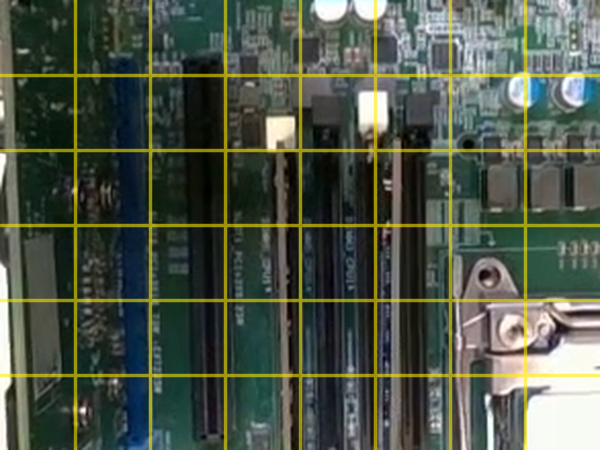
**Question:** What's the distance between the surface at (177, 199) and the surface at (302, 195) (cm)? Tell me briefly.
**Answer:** Roughly 3.1 cm.

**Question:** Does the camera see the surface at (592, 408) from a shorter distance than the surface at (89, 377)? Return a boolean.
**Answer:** False

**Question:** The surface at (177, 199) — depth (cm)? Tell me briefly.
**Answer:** It's about 19.7 cm away.

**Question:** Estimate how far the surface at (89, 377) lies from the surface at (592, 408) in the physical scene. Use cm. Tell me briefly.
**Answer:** ~11.7 cm

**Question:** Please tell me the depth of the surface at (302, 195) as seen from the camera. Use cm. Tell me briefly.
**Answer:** The surface at (302, 195) sits about 19.2 cm away.

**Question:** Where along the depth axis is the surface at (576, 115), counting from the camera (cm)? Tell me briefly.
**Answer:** It's about 19.6 cm away.

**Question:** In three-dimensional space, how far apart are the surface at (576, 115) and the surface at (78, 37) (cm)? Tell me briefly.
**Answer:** It comes to 11.7 cm.

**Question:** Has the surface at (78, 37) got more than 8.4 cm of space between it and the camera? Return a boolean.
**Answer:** True

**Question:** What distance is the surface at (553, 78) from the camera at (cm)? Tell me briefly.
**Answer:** It's roughly 19.6 cm from the lens.

